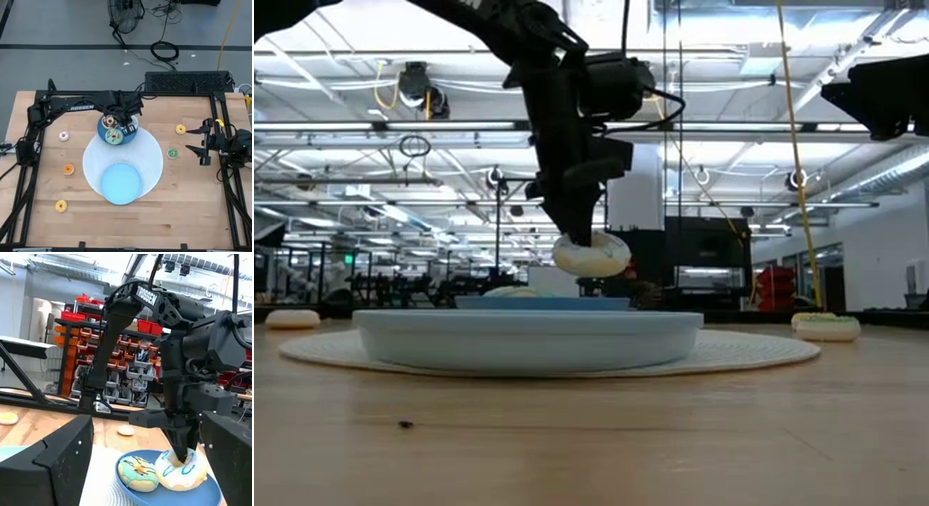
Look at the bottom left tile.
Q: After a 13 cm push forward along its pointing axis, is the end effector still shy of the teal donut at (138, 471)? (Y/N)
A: Y
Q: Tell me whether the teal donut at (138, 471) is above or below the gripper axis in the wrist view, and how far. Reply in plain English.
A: The tool-frame vertical offset from the gripper line to the teal donut at (138, 471) comes out to 23.9 cm down.
